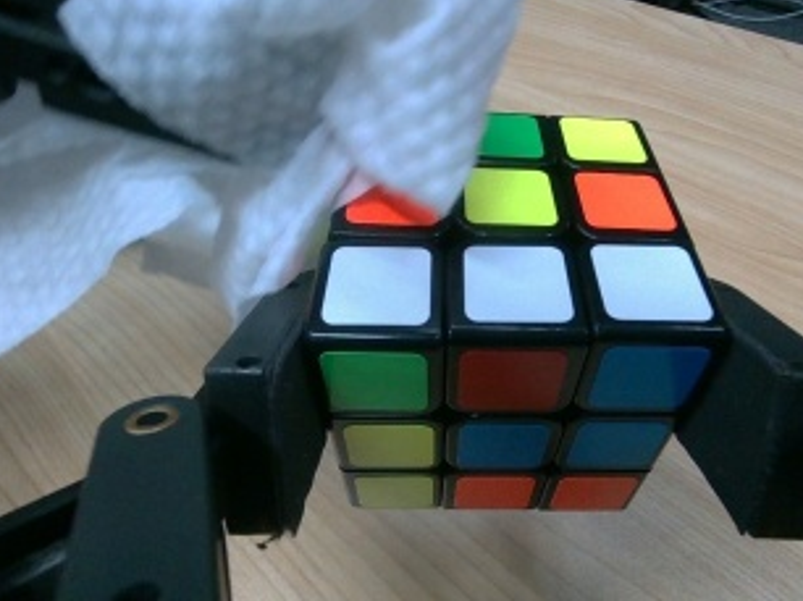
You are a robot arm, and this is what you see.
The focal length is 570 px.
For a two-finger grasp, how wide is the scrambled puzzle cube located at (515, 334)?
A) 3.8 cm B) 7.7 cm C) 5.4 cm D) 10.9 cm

C

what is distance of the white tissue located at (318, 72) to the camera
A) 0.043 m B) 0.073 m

B

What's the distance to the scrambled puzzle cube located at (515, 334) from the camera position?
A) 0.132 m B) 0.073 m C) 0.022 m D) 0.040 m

B

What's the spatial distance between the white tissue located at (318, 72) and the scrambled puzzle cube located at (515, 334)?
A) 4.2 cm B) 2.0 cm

A

